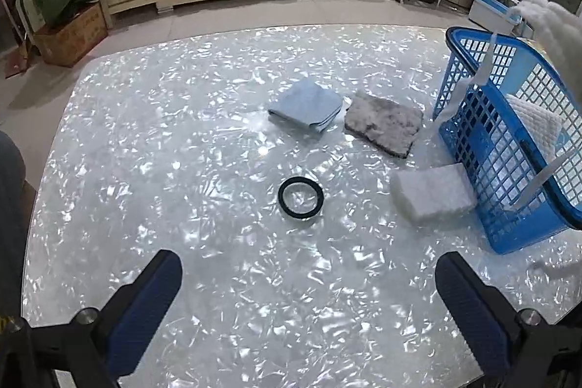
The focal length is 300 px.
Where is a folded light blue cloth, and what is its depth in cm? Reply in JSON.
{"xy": [307, 105], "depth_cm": 37.6}
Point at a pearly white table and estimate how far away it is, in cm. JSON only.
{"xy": [155, 179], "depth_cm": 30.7}
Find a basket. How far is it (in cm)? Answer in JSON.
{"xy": [463, 112], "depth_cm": 29.8}
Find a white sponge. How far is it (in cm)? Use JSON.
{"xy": [434, 193], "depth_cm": 29.6}
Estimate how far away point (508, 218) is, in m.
0.244
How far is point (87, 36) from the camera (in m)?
1.103
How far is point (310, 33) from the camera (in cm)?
49.3
